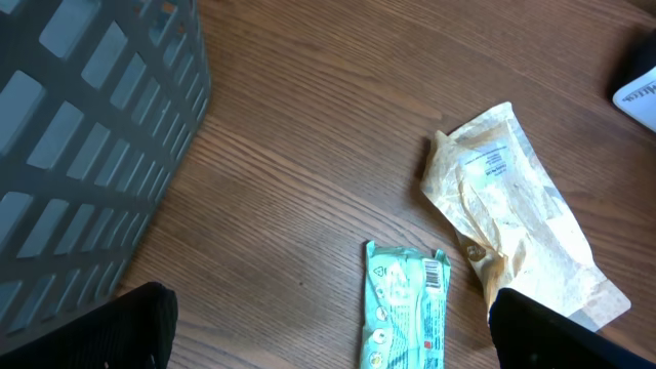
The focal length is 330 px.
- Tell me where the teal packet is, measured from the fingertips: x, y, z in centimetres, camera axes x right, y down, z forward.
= (6.9, 5.3, 19.9)
